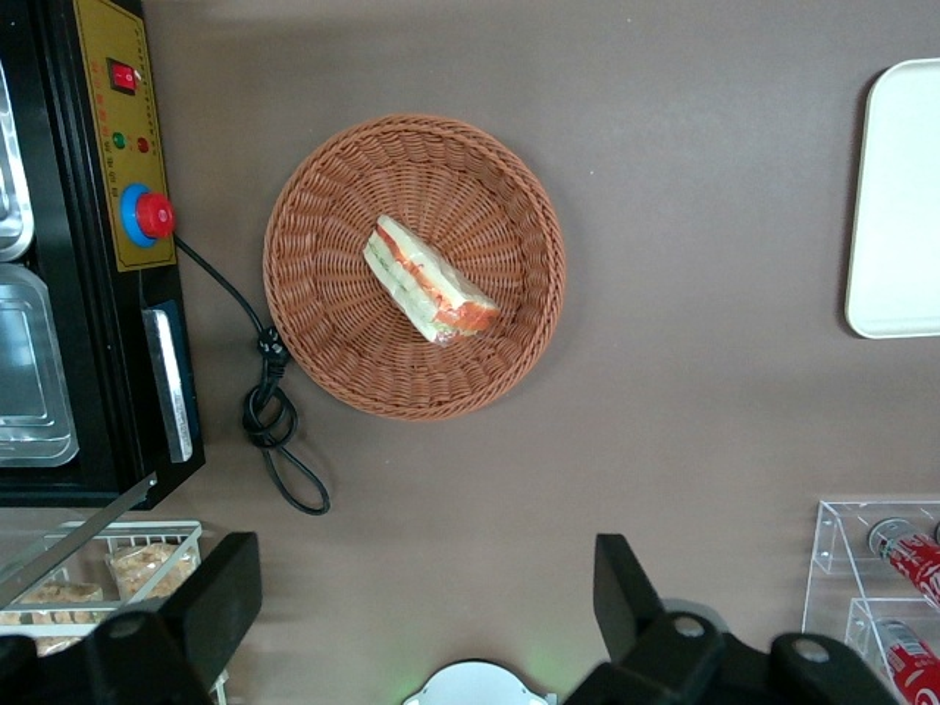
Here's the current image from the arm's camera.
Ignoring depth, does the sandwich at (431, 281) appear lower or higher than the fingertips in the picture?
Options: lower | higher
higher
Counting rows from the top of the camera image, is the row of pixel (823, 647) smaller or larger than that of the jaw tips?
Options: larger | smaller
larger
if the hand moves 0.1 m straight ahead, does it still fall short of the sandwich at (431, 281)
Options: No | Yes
Yes
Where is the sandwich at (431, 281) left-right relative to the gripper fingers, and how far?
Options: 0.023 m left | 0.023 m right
0.023 m left
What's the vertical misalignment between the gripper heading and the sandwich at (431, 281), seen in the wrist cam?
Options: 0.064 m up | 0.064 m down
0.064 m up
